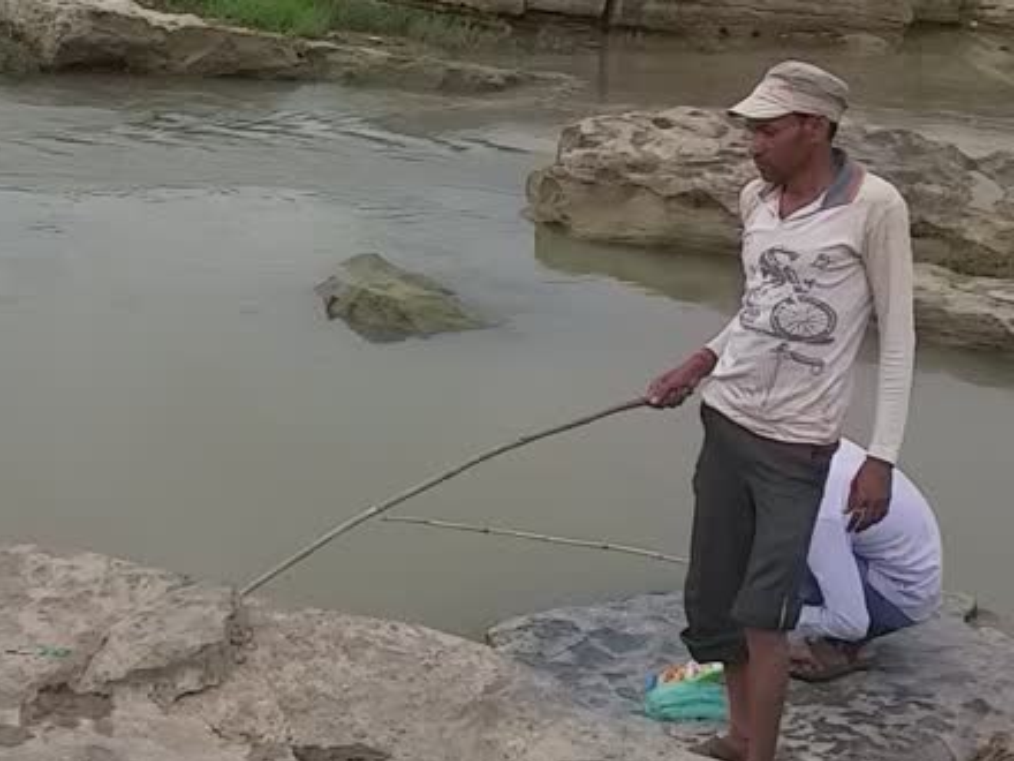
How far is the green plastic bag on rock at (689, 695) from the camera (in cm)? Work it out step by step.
Edges: (643, 695), (727, 695)
Actual size: about 18.3 cm
Size in pixels = 727 - 643 = 84 px
Focal length: about 1760 px
Distance = focal length * actual size / size in pixels = 1760 * 18.3 / 84 = 383.4 cm
